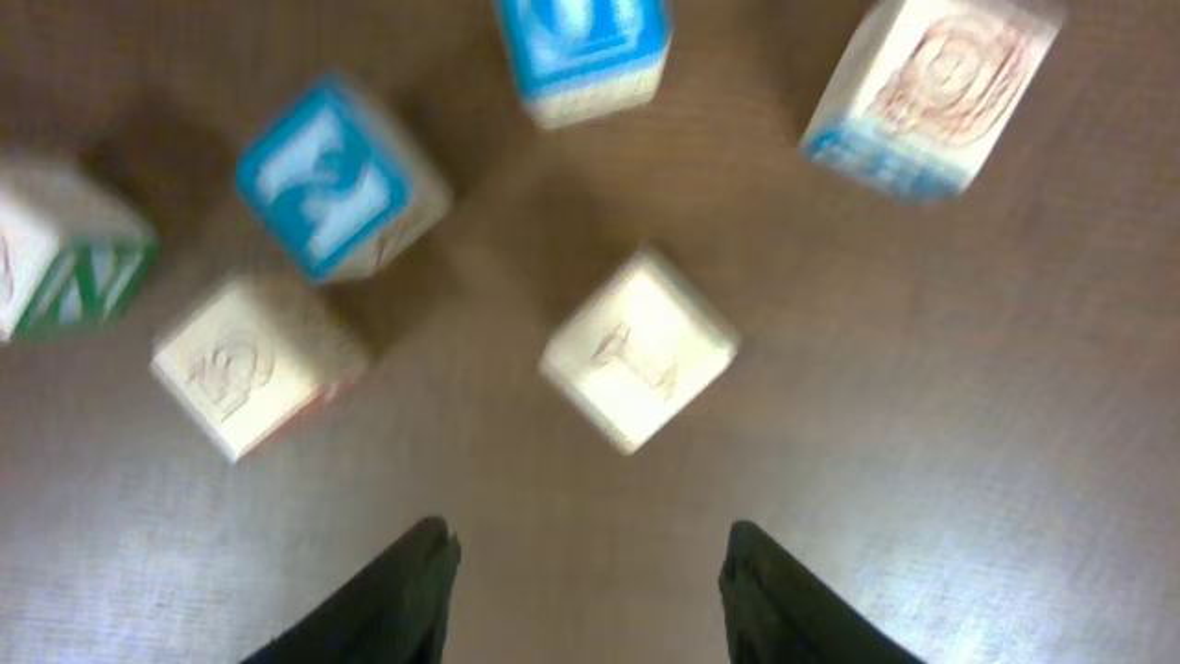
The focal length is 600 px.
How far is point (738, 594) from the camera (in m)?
0.085
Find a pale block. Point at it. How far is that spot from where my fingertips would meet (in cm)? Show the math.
Where the fingertips would meet: pixel (583, 549), depth: about 9.5 cm
Pale block: pixel (638, 347), depth: about 12.8 cm
Forward = object depth - fingertip depth = 12.8 - 9.5 = 3.3 cm
Right of the fingertips: about 1.2 cm
Down from the fingertips: about -3.1 cm
Total distance = sqrt(forward^2 + right^2 + down^2) = sqrt(3.3^2 + 1.2^2 + (-3.1)^2) = 4.7 cm
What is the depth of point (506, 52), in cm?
15.2
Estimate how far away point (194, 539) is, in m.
0.178
